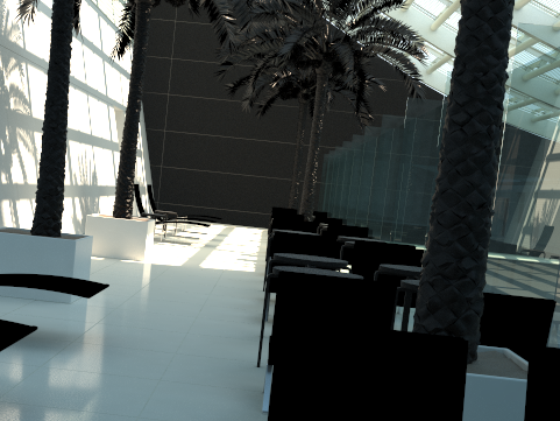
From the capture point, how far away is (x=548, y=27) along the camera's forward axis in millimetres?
7247

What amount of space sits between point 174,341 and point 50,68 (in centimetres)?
368

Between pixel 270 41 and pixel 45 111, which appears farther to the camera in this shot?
pixel 270 41

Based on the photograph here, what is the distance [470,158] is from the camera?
4879 mm

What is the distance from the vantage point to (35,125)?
18210mm

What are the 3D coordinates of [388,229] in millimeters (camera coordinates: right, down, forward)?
(1648, 303, 15794)

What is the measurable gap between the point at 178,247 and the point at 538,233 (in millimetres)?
13735

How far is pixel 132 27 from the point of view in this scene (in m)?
18.1

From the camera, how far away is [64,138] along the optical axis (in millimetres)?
10679

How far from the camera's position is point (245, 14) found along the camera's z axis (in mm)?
15795

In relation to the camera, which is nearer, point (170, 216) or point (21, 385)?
point (21, 385)

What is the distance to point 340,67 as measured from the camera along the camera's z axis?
23.3m

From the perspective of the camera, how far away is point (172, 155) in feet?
116

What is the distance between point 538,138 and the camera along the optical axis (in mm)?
7258

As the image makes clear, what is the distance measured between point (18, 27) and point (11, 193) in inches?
139

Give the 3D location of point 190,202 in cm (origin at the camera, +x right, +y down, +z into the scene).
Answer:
(-313, -27, 3530)

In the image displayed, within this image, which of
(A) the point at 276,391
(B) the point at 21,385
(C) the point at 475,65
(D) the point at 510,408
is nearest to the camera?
(A) the point at 276,391

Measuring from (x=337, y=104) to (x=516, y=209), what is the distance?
92.7ft

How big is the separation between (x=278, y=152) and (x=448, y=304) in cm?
3052

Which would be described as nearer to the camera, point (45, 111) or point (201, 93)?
point (45, 111)

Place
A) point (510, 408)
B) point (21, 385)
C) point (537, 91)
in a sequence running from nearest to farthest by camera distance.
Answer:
1. point (510, 408)
2. point (21, 385)
3. point (537, 91)

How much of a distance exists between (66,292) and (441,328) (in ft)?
11.2

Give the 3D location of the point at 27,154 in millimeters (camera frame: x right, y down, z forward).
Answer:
(-4332, -955, 17284)
